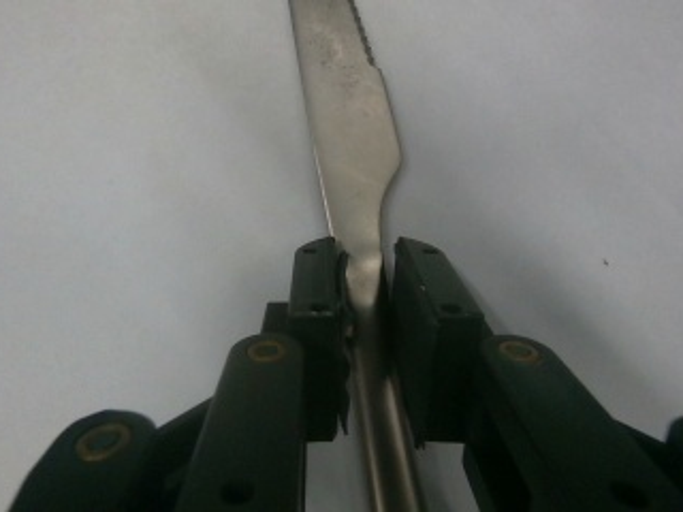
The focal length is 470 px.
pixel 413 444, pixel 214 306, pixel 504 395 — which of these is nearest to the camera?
pixel 504 395

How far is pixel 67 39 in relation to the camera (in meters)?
0.115

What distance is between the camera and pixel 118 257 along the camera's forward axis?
0.354ft

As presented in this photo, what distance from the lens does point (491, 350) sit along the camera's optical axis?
0.070 metres

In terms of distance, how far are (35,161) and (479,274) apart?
112 millimetres

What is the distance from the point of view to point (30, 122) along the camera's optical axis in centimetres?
11.2

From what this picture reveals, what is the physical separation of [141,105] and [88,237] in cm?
3.6

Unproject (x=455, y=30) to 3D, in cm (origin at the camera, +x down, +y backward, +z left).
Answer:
(-5.8, -12.1, -2.9)

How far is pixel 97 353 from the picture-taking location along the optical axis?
0.342 ft

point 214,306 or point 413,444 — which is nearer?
point 413,444

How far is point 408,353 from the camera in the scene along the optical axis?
8.3 centimetres

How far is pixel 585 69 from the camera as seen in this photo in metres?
0.122

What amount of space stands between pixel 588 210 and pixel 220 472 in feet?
0.346

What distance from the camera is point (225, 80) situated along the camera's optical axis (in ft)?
0.380

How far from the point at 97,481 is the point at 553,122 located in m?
0.121

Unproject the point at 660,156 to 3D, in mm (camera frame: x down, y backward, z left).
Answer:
(-25, -119, -80)

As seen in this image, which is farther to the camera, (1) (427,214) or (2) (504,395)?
(1) (427,214)
